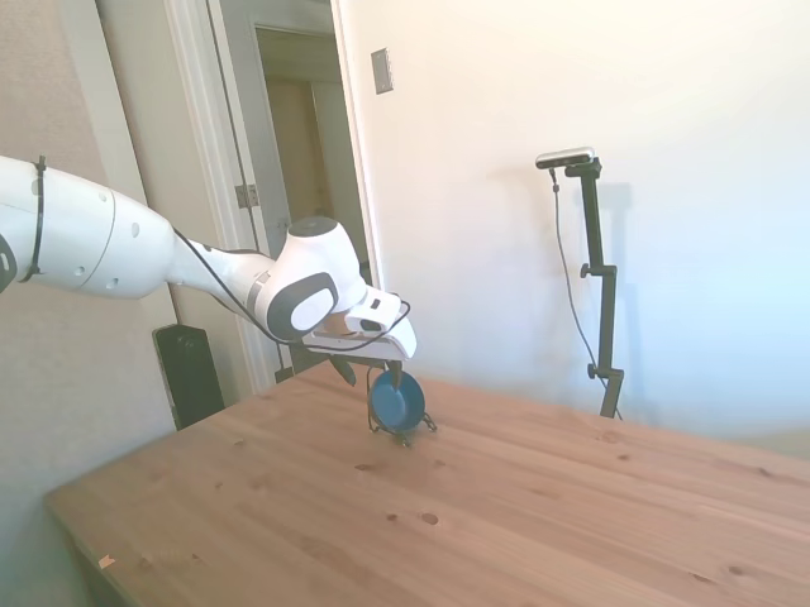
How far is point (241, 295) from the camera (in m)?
0.684
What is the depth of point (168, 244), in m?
0.523
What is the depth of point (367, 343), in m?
0.804
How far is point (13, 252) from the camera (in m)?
0.412
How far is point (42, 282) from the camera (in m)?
0.456
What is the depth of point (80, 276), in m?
0.460
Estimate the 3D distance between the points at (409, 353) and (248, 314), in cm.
25.3
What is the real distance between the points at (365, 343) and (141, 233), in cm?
39.5
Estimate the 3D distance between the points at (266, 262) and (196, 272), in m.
0.093
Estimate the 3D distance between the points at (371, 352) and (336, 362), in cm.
9.5
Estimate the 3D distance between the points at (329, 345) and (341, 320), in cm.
10.8
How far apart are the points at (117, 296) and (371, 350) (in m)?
0.398
